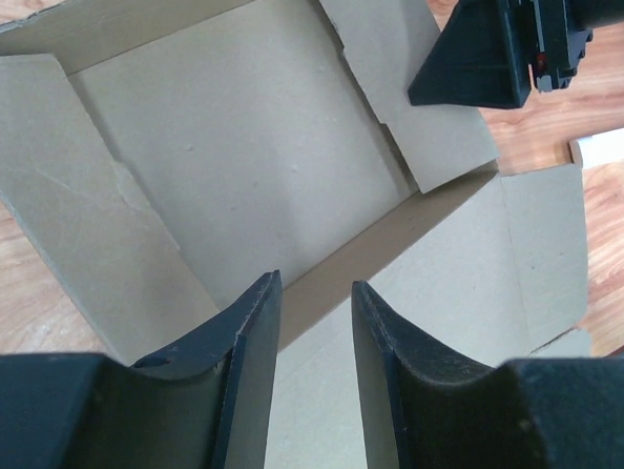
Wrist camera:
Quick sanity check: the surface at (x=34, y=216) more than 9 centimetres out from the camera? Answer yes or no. Yes.
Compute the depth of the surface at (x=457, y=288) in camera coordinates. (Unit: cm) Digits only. 28
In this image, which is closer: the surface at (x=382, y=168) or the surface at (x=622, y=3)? surface at (x=622, y=3)
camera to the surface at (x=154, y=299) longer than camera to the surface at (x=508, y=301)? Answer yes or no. No.
